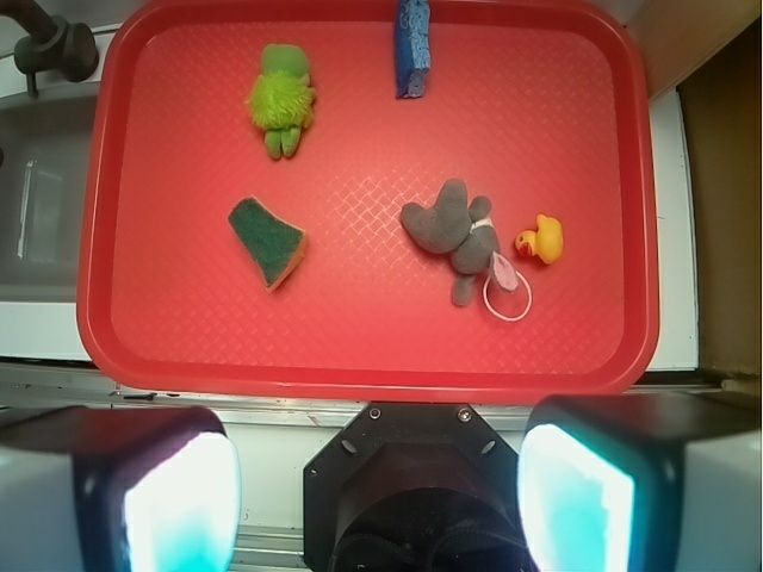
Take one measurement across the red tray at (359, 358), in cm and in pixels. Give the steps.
Actual size ≈ 41.3 cm
Edges: (87, 202), (652, 202)
Size in the image = 652 - 87 = 565 px
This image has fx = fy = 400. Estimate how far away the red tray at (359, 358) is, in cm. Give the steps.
Depth = focal length · actual size / size in the image = 400 · 41.3 / 565 = 29.2 cm
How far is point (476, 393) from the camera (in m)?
0.265
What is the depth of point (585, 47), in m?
0.294
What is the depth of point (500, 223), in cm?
28.6
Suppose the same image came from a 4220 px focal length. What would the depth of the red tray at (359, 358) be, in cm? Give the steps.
Depth = focal length · actual size / size in the image = 4220 · 41.3 / 565 = 308.5 cm
